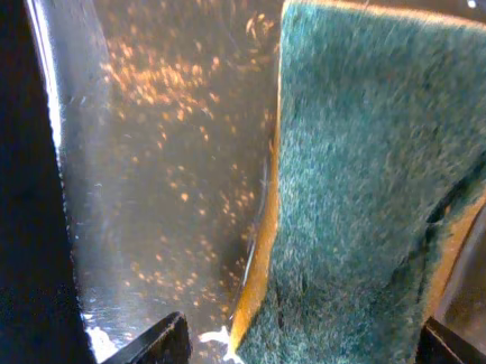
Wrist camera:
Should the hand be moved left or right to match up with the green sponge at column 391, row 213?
right
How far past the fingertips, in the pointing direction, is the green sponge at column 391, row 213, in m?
0.01
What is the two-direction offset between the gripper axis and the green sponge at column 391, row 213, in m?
right by 0.02; up by 0.03
